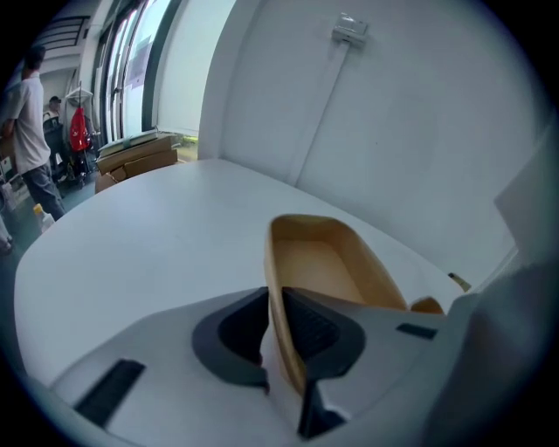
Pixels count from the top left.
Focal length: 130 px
camera-to-point at x=220, y=134 distance: 36.6 centimetres
camera-to-point at x=371, y=152 distance: 30.0 centimetres
camera-to-point at x=273, y=202 distance: 28.4 centimetres
camera-to-point at x=172, y=298 distance: 9.9 centimetres
camera-to-point at x=275, y=140 distance: 35.3 centimetres
